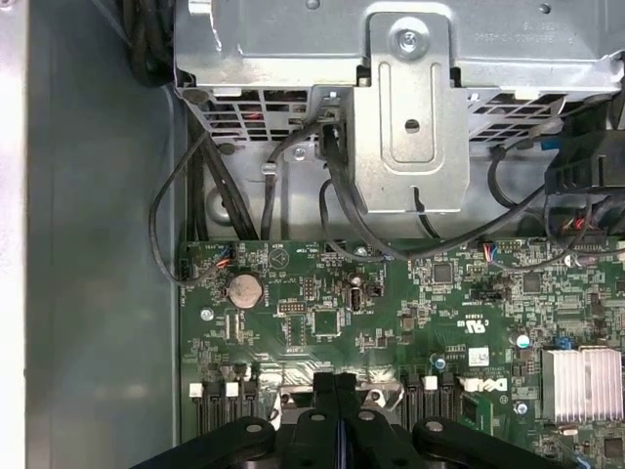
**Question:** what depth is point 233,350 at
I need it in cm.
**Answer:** ~23.5 centimetres.

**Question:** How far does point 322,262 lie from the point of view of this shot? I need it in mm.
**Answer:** ~239 millimetres.

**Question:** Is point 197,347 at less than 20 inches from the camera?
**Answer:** Yes.

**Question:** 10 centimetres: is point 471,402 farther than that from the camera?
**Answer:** Yes.

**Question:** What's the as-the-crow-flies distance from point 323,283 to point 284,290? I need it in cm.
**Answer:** ~2.4 centimetres.

